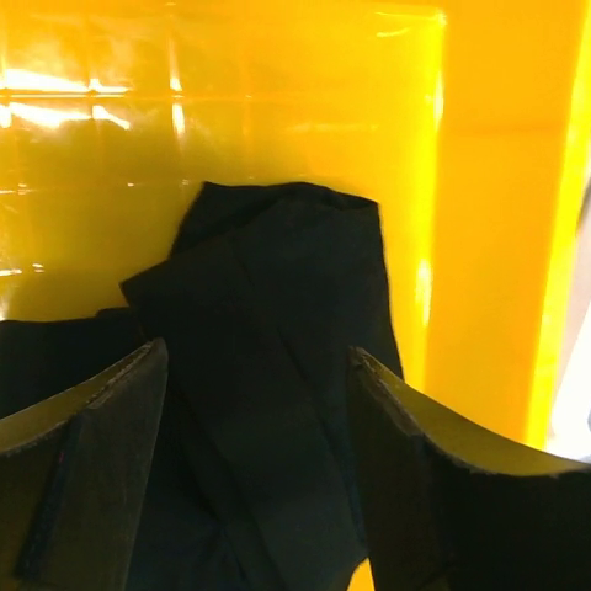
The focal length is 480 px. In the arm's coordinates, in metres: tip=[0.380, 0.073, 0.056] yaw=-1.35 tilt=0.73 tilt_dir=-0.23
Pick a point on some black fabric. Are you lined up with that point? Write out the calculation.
Black fabric: pixel (271, 282)
Going straight down, the gripper lands at: (236, 335)
Offset right in the image ≈ 0.013 m
Offset up in the image ≈ 0.018 m
Image right, in the arm's axes = (cos(yaw), sin(yaw)) = (cos(-1.35), sin(-1.35)) = (0.219, -0.976)
Image up, in the arm's axes = (-sin(yaw), cos(yaw)) = (0.976, 0.219)
Move = offset right × image right + offset up × image up = 0.013 × (0.219, -0.976) + 0.018 × (0.976, 0.219) = (0.020, -0.009) m
Goal = tip + move = (0.380, 0.073) + (0.020, -0.009) = (0.400, 0.064) m
Distance to move = √(0.020² + (-0.009)²) = 0.022 m
Lined up (within 0.02 m)? 0.022 ≥ 0.02, so no
